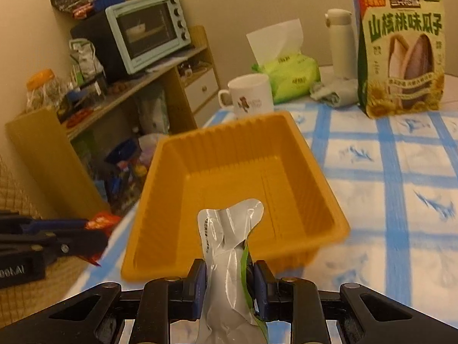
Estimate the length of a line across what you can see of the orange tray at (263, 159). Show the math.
Physical span ≈ 21.7 cm
Edges: (133, 225), (326, 180)
Span in pixels = √((326 − 133)² + (225 − 180)²) = 198 px
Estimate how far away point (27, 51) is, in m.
0.823
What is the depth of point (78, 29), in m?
0.915
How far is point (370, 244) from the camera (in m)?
0.289
